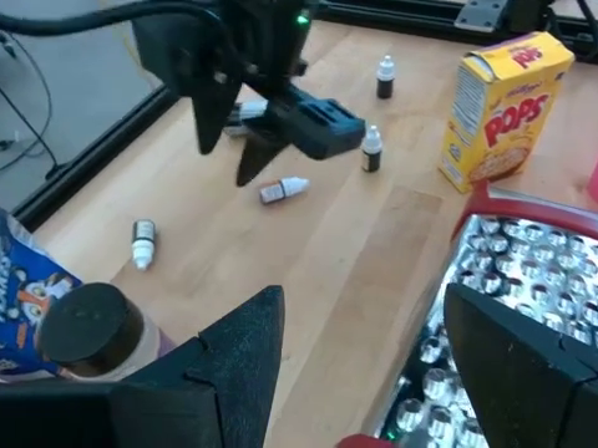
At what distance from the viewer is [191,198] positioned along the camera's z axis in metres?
0.406

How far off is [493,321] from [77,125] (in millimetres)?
2281

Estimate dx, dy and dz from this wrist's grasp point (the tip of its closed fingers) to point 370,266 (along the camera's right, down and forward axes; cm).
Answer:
(4.3, 1.6, 22.3)

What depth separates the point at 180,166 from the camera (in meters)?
0.438

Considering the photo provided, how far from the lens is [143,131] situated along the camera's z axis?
483 millimetres

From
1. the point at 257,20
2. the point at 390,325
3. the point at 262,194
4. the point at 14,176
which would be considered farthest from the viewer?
the point at 14,176

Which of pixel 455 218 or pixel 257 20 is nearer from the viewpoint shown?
pixel 257 20

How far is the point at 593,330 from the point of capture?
0.589ft

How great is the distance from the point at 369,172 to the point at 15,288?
0.298m

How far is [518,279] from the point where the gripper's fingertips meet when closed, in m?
0.138

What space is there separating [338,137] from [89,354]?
171 mm

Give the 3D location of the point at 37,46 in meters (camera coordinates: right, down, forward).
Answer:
(-1.606, -1.097, 2.583)

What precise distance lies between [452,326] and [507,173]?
32.0 cm

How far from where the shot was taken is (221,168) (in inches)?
16.88

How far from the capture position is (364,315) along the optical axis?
0.305 metres

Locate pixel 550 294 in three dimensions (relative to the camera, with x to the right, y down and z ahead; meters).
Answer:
(0.127, 0.035, 0.194)

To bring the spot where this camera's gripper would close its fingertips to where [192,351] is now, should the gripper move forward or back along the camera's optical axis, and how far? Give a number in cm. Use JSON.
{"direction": "back", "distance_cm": 3.9}

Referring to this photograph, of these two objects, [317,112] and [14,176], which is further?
[14,176]

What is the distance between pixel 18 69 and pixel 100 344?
113.28 inches

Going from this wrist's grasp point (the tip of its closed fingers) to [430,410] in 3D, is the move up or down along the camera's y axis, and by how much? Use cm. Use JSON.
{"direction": "down", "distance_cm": 5.5}

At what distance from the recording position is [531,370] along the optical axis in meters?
0.066

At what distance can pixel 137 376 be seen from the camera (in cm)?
6.2

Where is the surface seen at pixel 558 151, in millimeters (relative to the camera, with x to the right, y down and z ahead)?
(260, -73, 385)

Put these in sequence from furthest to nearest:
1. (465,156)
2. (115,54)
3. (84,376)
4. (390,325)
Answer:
(115,54), (465,156), (390,325), (84,376)

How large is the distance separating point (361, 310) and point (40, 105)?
2.410 m

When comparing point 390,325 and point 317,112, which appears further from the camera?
point 390,325

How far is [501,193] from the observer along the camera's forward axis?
0.278 meters
